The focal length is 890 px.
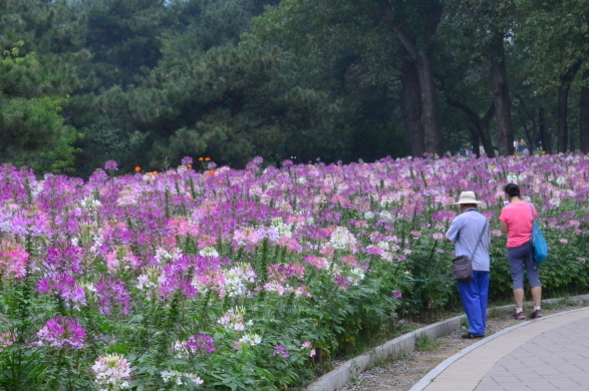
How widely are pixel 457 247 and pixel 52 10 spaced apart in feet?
115

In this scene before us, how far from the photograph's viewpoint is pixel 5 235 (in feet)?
19.8

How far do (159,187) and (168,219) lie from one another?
217cm

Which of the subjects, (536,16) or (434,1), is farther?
(434,1)

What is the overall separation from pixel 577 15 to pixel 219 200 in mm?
22197

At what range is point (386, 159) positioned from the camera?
60.7 feet

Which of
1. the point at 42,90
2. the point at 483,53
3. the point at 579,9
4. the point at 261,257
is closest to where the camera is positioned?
the point at 261,257

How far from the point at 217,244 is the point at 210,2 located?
5543 cm

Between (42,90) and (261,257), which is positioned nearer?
(261,257)

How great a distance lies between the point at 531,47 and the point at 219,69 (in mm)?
11458

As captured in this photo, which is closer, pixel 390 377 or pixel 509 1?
pixel 390 377

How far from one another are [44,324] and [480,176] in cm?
1331

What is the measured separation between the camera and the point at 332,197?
13320 mm

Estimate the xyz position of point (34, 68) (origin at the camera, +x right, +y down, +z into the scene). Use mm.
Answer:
(-5993, -2924, 20586)

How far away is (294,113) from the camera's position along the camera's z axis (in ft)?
118

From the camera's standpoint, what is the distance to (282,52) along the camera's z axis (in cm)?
4169

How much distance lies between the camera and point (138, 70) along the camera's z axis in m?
61.0

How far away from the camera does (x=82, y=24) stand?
5194cm

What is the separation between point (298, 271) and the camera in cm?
809

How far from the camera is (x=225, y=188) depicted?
11874mm

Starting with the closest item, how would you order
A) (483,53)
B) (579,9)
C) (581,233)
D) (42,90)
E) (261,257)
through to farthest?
(261,257)
(581,233)
(42,90)
(579,9)
(483,53)

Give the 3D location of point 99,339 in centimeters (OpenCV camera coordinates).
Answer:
(-105, 77, 473)

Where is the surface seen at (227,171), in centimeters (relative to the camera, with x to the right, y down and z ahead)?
(-97, -34, 1288)
